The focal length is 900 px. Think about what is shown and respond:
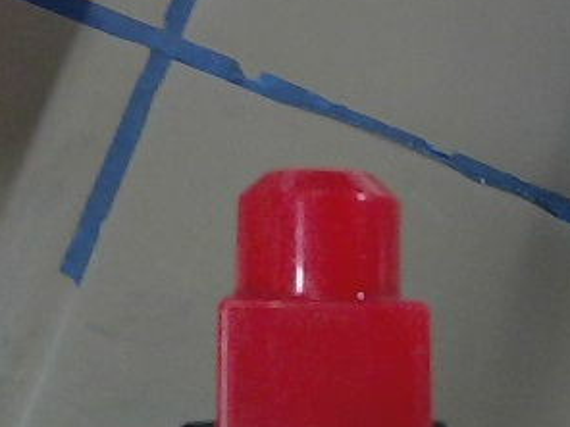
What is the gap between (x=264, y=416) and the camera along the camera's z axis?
0.433 ft

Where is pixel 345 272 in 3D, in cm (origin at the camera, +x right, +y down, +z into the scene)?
(0.9, 0.9, 14.0)

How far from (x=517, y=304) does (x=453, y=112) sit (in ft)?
0.283

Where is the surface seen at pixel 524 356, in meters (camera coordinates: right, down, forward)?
(0.101, 0.060, 0.389)

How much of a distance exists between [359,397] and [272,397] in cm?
1.3

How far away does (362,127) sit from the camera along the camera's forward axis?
38.1 cm

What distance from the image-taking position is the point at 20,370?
1.172ft

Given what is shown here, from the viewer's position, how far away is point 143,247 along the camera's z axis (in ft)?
1.199

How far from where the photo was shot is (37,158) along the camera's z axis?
0.360 metres

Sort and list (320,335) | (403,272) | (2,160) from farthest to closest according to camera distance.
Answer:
(403,272)
(2,160)
(320,335)

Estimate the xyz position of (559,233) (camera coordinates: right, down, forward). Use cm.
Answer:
(11.8, 0.8, 39.2)

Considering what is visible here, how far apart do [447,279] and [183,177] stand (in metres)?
0.119

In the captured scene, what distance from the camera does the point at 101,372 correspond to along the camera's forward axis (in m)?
0.362

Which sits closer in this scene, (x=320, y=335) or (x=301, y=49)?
(x=320, y=335)

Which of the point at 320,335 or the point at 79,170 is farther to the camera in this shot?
the point at 79,170

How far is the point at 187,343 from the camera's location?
367mm

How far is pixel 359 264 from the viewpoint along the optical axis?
14.1 cm

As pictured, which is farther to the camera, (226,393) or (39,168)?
(39,168)

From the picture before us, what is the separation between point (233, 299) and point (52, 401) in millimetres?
244

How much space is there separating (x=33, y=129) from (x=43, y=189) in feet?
0.081

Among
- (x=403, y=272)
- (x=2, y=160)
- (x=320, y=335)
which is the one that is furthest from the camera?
(x=403, y=272)

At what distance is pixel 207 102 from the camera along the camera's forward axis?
37.1 centimetres

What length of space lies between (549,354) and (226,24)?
196 mm
